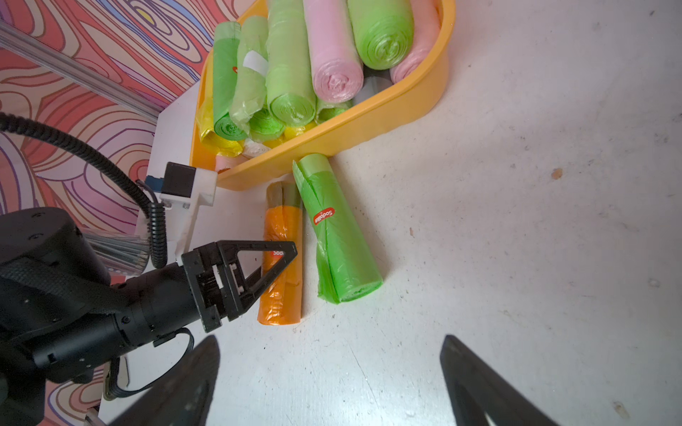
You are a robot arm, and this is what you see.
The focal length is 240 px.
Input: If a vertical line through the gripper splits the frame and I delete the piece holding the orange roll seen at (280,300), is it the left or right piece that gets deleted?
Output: left
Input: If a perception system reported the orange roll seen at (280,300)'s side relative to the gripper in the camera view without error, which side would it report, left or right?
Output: left
